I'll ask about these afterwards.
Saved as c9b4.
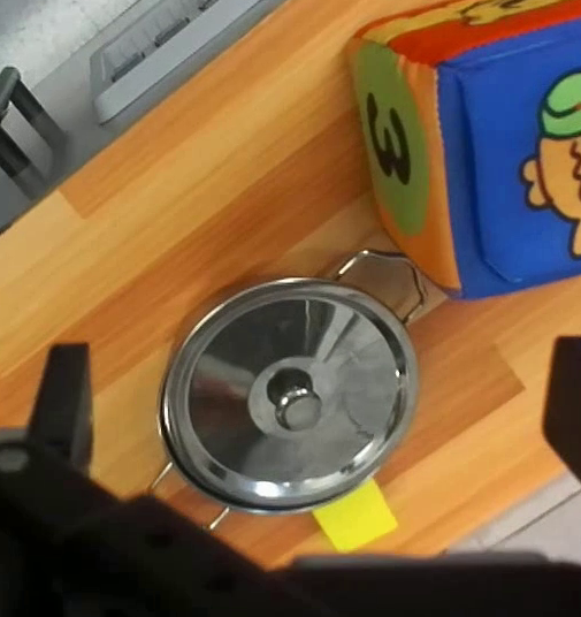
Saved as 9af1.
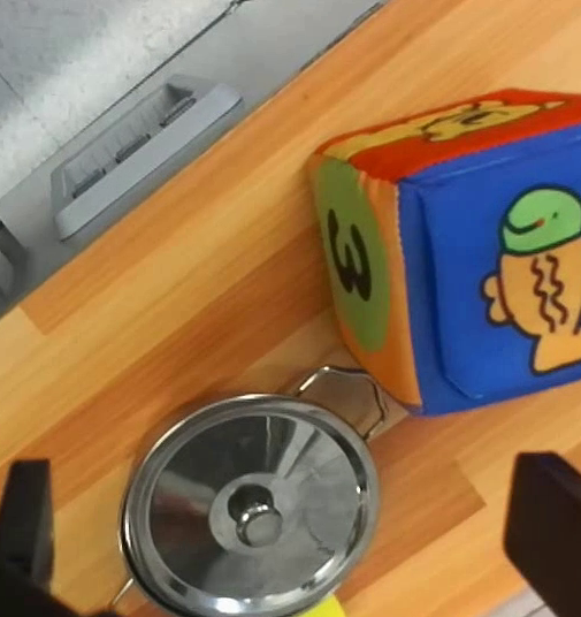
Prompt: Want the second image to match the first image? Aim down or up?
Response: Down

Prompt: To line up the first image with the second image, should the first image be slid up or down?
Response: Down

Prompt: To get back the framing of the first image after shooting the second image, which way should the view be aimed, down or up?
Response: Down

